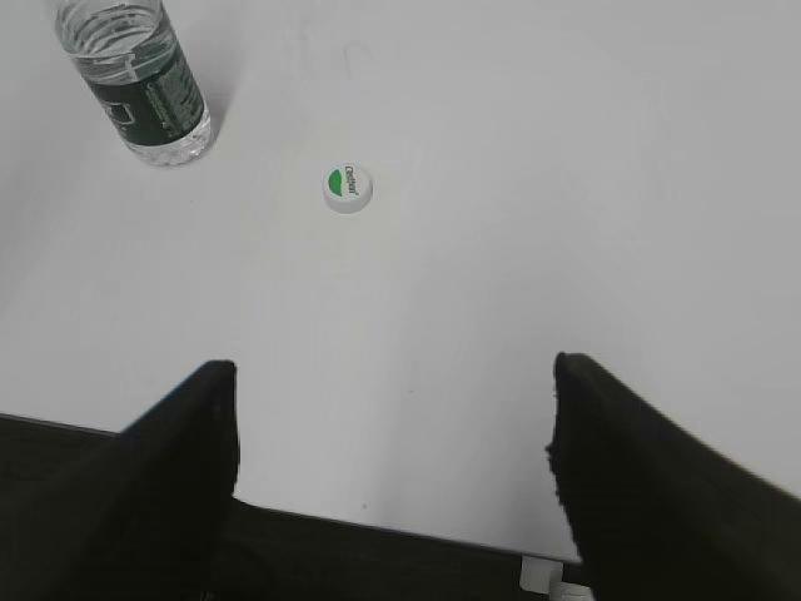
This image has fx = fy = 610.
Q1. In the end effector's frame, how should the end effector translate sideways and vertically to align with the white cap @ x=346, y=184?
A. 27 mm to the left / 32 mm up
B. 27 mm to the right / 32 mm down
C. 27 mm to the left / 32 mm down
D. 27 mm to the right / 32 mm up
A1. C. 27 mm to the left / 32 mm down

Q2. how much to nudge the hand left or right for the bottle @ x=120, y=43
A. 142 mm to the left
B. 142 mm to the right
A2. A. 142 mm to the left

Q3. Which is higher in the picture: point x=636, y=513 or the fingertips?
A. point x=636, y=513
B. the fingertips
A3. B. the fingertips

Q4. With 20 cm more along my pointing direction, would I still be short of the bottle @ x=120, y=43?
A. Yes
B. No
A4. A. Yes

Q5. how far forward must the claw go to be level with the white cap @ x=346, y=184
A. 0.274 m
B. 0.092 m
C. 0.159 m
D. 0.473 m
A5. A. 0.274 m

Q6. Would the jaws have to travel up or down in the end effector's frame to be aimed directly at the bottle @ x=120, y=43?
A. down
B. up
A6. B. up

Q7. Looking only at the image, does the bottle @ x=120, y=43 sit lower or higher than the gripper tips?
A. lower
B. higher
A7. B. higher

